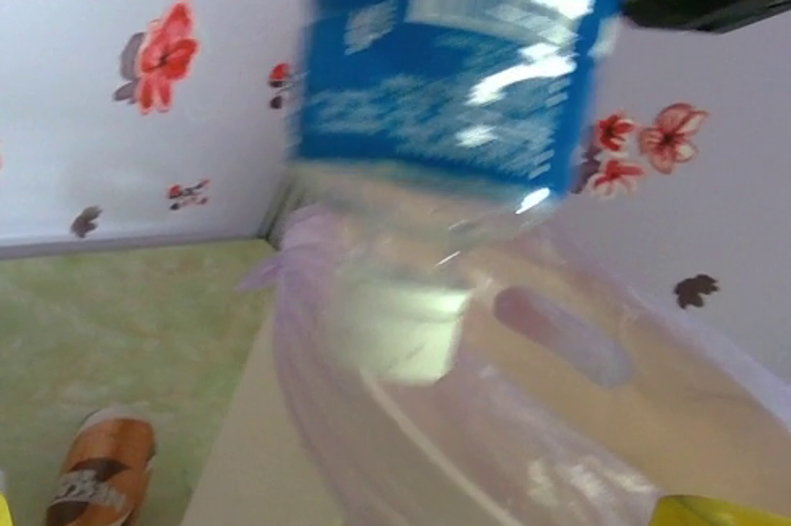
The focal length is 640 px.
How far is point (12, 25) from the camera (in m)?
0.526
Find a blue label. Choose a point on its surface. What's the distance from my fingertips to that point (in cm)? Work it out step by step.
Where the fingertips would meet: pixel (328, 486), depth ≈ 9.5 cm
Blue label: pixel (459, 33), depth ≈ 10.9 cm
Ahead = object depth - fingertip depth = 10.9 - 9.5 = 1.4 cm
Right of the fingertips ≈ 2.3 cm
Down from the fingertips ≈ -7.4 cm
Total distance = √(ahead² + right² + down²) = √(1.4² + 2.3² + (-7.4)²) = 7.9 cm
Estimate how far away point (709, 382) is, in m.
0.326
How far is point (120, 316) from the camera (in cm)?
63.8
